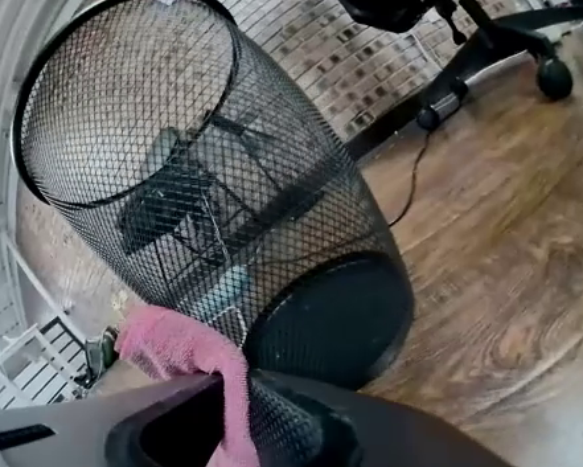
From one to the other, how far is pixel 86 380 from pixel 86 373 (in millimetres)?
55

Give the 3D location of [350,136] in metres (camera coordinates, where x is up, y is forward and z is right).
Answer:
(0.452, 0.943, 0.288)

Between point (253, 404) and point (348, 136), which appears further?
point (348, 136)

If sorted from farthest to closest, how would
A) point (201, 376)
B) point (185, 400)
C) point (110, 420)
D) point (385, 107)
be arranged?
point (385, 107)
point (201, 376)
point (185, 400)
point (110, 420)

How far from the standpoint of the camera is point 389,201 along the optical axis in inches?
13.99

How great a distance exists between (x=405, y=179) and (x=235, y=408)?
44.8cm

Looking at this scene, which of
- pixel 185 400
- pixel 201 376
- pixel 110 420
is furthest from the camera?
pixel 201 376

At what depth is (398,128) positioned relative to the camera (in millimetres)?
907

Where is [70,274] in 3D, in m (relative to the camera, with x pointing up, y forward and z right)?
(-0.333, 1.274, -2.312)

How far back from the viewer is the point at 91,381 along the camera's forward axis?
0.744 m

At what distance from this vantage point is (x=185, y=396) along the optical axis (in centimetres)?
5.5

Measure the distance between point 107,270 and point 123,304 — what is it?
376 mm

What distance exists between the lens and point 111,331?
114.9 centimetres

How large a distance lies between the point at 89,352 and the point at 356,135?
232.3 centimetres

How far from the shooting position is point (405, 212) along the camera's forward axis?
28.7cm

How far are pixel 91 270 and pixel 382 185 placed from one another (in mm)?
2224

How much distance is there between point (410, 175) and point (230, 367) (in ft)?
1.465

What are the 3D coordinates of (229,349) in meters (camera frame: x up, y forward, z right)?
(-0.060, 0.088, -0.030)

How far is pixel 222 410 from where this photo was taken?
74 mm

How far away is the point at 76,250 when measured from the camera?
1190 mm

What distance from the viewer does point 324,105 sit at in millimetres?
908

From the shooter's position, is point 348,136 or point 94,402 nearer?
point 94,402

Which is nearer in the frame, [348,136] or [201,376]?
[201,376]
